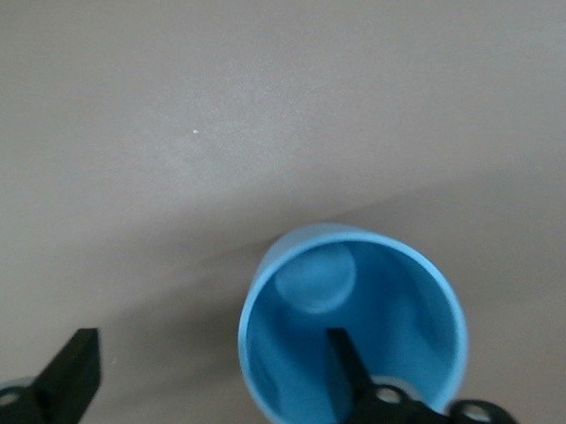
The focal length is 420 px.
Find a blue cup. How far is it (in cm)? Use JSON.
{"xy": [328, 275], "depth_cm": 25.3}
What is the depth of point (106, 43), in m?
0.254
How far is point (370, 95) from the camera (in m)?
0.252
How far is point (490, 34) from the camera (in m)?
0.249
